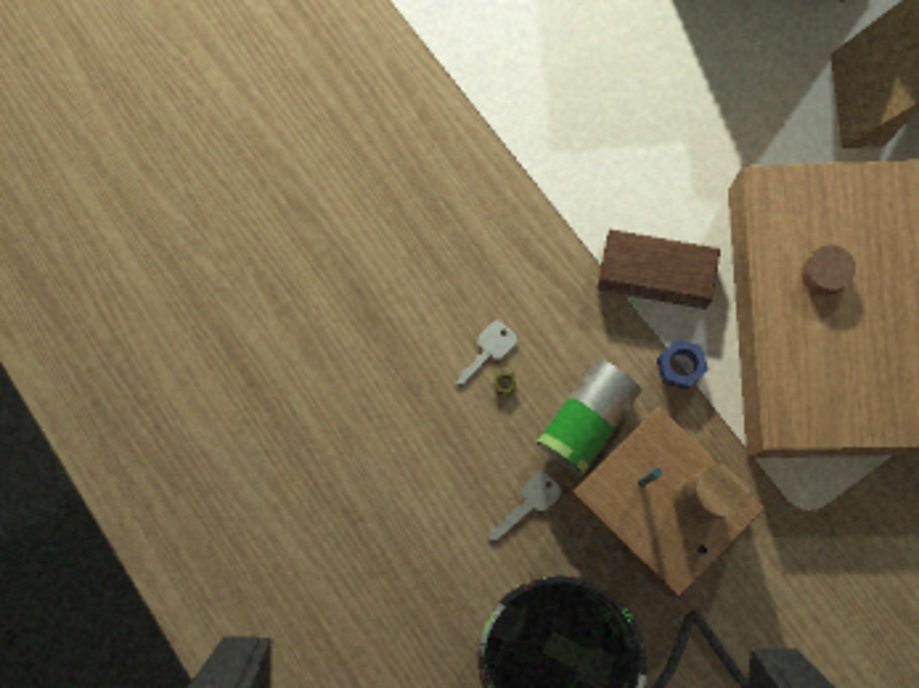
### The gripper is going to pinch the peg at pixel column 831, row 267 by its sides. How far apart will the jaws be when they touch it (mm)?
26

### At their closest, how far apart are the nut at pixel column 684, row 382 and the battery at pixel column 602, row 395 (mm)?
17

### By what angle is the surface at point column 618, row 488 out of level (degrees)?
0

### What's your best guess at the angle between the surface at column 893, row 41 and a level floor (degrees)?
67

